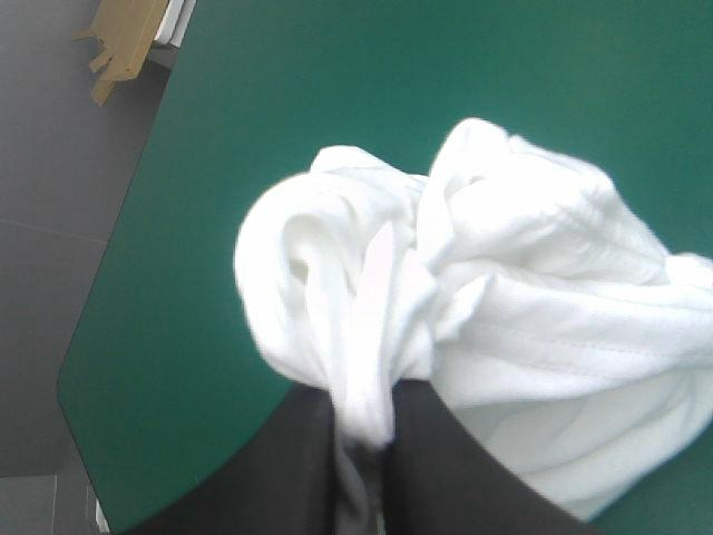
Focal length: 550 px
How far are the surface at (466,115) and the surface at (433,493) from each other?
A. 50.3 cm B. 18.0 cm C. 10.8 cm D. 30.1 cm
D.
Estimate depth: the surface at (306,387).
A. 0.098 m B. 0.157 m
A.
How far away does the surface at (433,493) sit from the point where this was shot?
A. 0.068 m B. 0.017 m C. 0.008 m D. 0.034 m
A.
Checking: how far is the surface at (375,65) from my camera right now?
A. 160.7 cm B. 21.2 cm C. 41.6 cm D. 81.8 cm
C.
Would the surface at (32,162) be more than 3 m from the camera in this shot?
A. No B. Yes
A.
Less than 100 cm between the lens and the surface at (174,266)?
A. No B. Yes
B.
